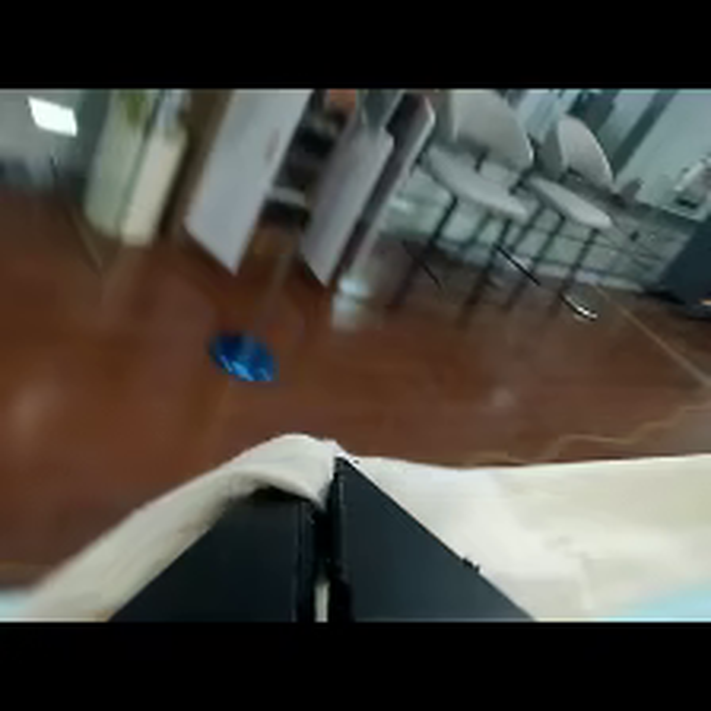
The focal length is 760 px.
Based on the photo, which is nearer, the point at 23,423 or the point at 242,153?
the point at 23,423

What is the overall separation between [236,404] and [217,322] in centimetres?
37.0

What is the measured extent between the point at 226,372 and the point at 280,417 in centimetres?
19.4

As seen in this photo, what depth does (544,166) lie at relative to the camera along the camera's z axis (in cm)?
353.8

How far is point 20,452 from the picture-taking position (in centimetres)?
151.5

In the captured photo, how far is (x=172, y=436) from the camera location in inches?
69.08

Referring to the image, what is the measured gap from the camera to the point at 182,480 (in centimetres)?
165.5

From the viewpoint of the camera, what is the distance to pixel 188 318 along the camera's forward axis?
7.167 ft

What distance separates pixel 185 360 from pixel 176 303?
0.886ft

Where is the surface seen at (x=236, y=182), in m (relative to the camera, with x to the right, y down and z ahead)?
(-0.290, -0.567, 2.332)

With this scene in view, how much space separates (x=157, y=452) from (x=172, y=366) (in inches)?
13.28

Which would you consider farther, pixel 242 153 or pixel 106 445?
pixel 242 153

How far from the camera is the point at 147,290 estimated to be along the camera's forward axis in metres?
2.200

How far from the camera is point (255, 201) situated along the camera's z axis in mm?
2328

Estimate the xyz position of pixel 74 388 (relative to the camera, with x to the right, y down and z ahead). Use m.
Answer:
(-0.583, 0.048, 1.730)

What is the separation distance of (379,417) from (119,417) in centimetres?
80.4

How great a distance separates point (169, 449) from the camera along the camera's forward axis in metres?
1.714

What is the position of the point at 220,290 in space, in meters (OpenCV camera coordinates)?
(-0.349, -0.244, 2.401)

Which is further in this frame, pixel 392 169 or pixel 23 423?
pixel 392 169

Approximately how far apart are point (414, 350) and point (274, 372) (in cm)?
69.4

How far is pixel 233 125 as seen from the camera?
7.432 ft
